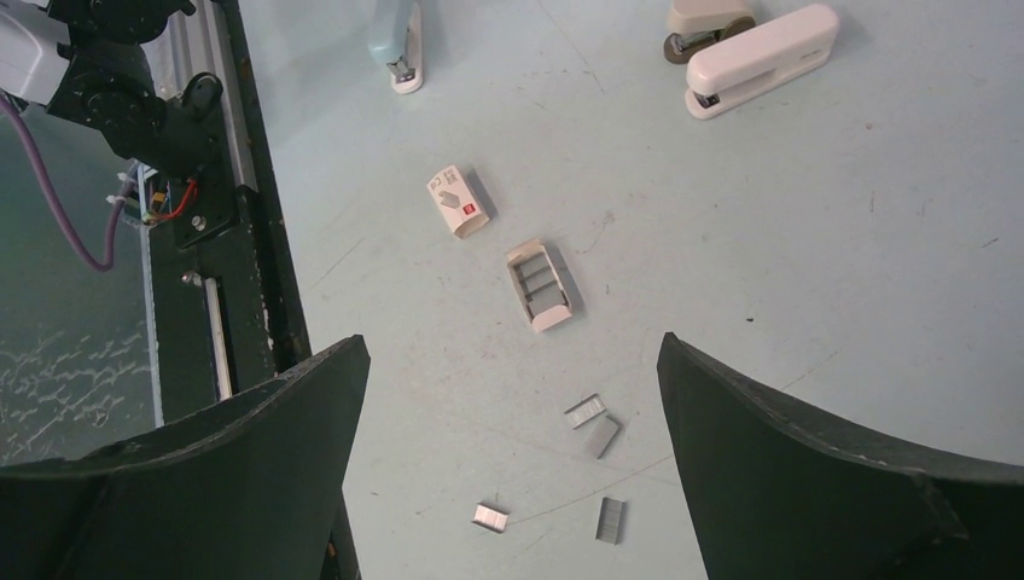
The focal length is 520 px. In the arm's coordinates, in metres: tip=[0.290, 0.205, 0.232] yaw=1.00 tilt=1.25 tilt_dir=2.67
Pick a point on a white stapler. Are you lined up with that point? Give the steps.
White stapler: at (755, 61)
Spot straight below the gripper: (604, 421)
Gap right in the picture ≈ 0.121 m
Gap up in the picture ≈ 0.232 m
Picture right, in the arm's axes = (cos(yaw), sin(yaw)) = (cos(1.00), sin(1.00)) = (0.540, 0.841)
Picture up, in the arm's axes = (-sin(yaw), cos(yaw)) = (-0.841, 0.540)
Move = gap right * picture right + gap up * picture up = 0.121 * (0.540, 0.841) + 0.232 * (-0.841, 0.540) = (-0.130, 0.227) m
Target = tip + move = (0.290, 0.205) + (-0.130, 0.227) = (0.160, 0.432) m
Length of the move = sqrt((-0.130)^2 + 0.227^2) = 0.262 m
Lined up (within 0.02 m)? 0.262 >= 0.02, so no
